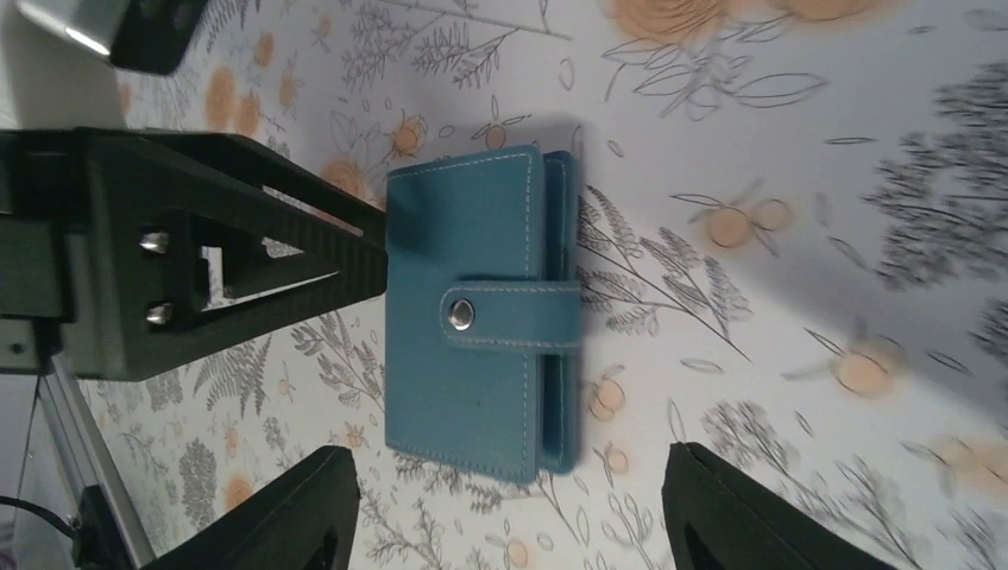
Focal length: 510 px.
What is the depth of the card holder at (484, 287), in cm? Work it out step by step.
Real size: about 10.3 cm
Edge pixels: (482, 472), (484, 153)
Size in the image = sqrt((484 - 482)^2 + (472 - 153)^2) = 319 px
Depth = focal length * real size / size in the image = 510 * 10.3 / 319 = 16.5 cm
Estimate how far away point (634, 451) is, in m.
0.15
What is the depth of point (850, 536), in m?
0.12
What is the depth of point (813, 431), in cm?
12.5
